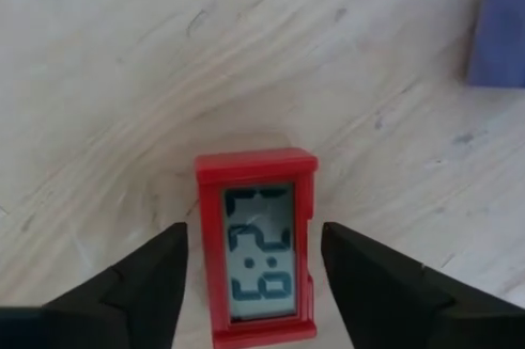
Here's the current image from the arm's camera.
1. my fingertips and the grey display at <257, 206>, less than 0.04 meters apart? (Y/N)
Y
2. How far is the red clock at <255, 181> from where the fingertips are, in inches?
0.9
